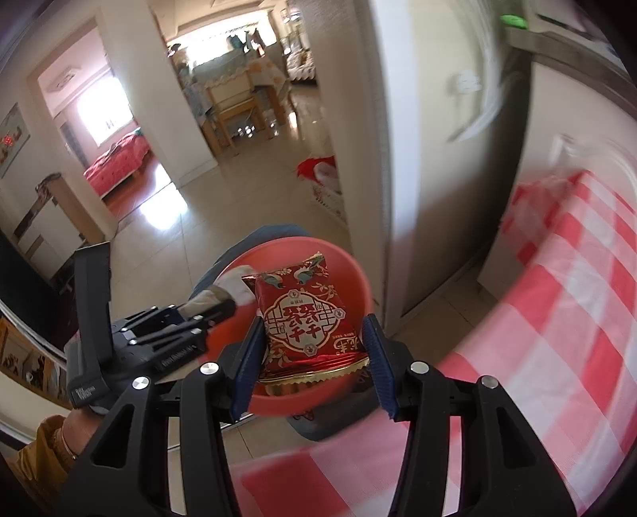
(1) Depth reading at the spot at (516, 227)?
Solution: 15 inches
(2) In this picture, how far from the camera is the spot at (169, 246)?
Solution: 53 inches
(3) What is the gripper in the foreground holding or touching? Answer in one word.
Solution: Packet
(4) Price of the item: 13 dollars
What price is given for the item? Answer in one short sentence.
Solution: The item's price is 13 dollars.
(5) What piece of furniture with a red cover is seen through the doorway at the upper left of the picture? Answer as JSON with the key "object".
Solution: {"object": "bed"}
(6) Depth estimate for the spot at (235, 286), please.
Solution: 10 inches
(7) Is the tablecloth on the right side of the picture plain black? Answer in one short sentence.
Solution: No, it has a red and white checked pattern.
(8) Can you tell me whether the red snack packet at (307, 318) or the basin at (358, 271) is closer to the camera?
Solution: The red snack packet
